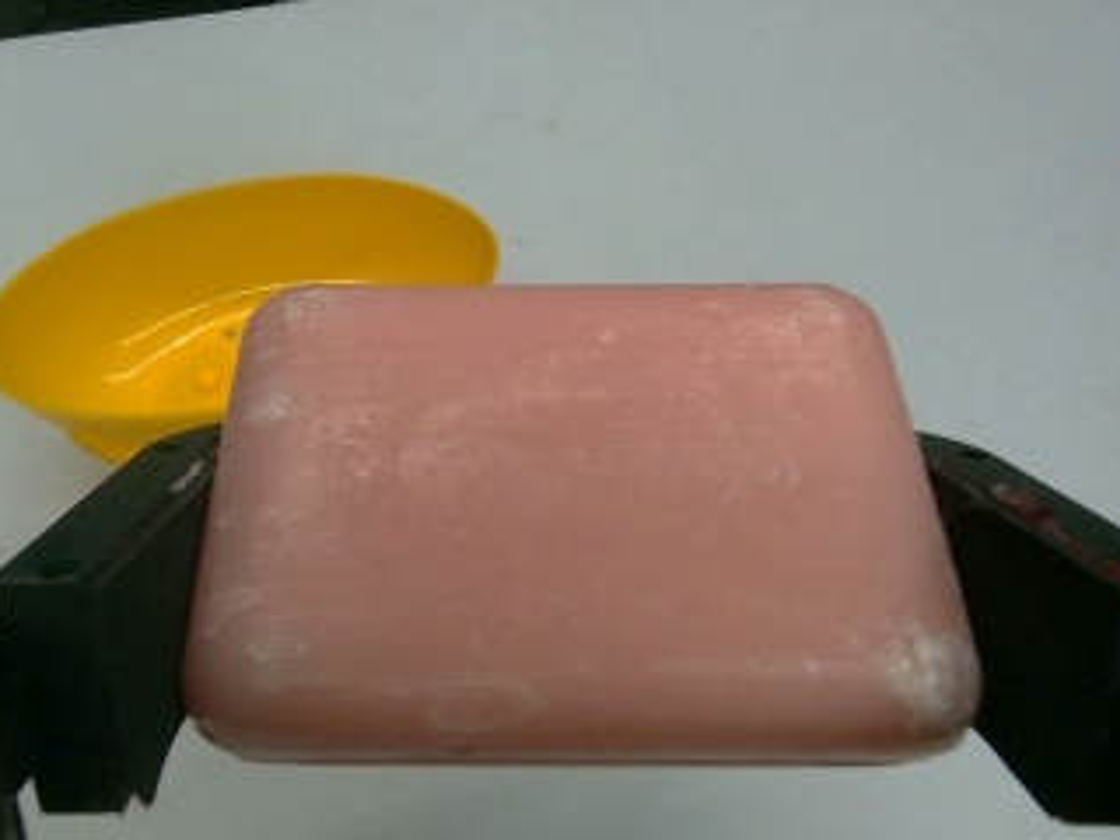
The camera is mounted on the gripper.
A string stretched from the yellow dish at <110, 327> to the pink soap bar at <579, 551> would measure 0.176 m.
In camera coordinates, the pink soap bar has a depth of 0.070 m.
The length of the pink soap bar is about 0.070 m.
